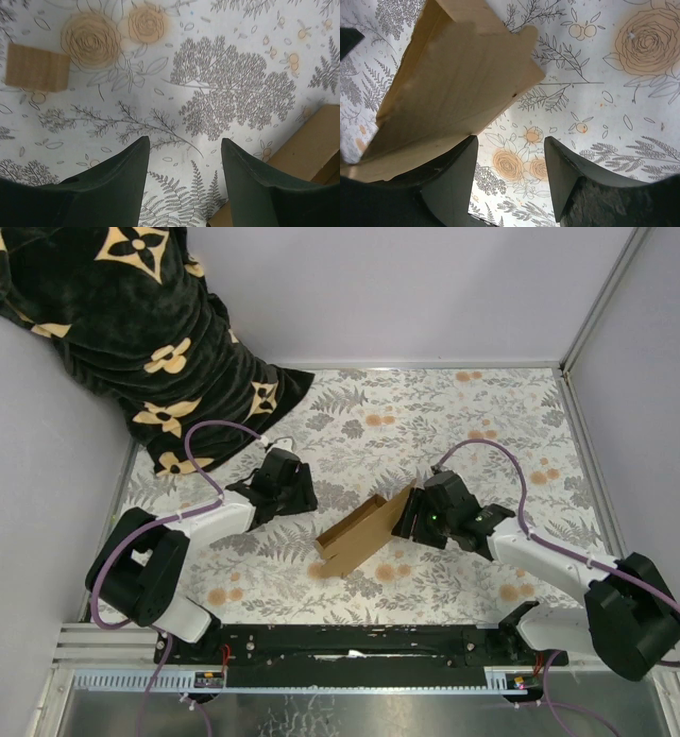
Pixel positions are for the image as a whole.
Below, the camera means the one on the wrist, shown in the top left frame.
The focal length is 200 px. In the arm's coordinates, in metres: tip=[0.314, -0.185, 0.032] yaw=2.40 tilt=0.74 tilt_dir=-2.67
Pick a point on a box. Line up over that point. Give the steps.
Box: pixel (331, 137)
Going straight down, the gripper lands at: (176, 131)
Error right in the picture: about 0.137 m
Error up in the picture: about -0.007 m
Picture right, in the arm's axes = (cos(yaw), sin(yaw)) = (cos(2.40), sin(2.40)) = (-0.737, 0.675)
Picture up, in the arm's axes = (-sin(yaw), cos(yaw)) = (-0.675, -0.737)
Move = error right * picture right + error up * picture up = 0.137 * (-0.737, 0.675) + (-0.007) * (-0.675, -0.737) = (-0.096, 0.098) m
Target = tip + move = (0.314, -0.185) + (-0.096, 0.098) = (0.218, -0.087) m
Distance to move = sqrt((-0.096)^2 + 0.098^2) = 0.137 m
Lined up before the move (within 0.02 m)? 0.137 >= 0.02, so no
